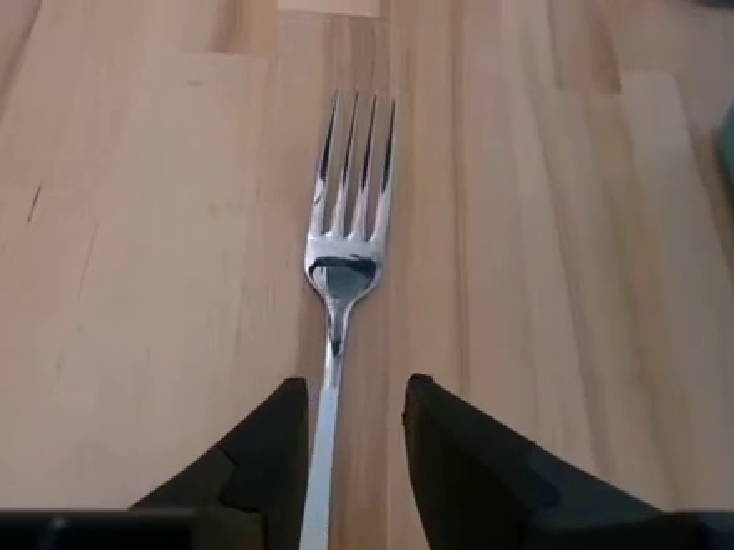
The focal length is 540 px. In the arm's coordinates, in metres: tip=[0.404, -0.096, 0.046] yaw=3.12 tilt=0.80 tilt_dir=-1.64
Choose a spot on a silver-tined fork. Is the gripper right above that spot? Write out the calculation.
Silver-tined fork: pixel (345, 251)
Spot straight below the gripper: (338, 441)
Offset right in the picture: about 0.003 m
Offset up in the picture: about 0.061 m
Picture right, in the arm's axes = (cos(yaw), sin(yaw)) = (cos(3.12), sin(3.12)) = (-1.000, 0.022)
Picture up, in the arm's axes = (-sin(yaw), cos(yaw)) = (-0.022, -1.000)
Move = offset right * picture right + offset up * picture up = 0.003 * (-1.000, 0.022) + 0.061 * (-0.022, -1.000) = (-0.004, -0.061) m
New position = tip + move = (0.404, -0.096) + (-0.004, -0.061) = (0.400, -0.157) m
Distance to move = sqrt((-0.004)^2 + (-0.061)^2) = 0.061 m
Lined up (within 0.02 m)? 0.061 >= 0.02, so no
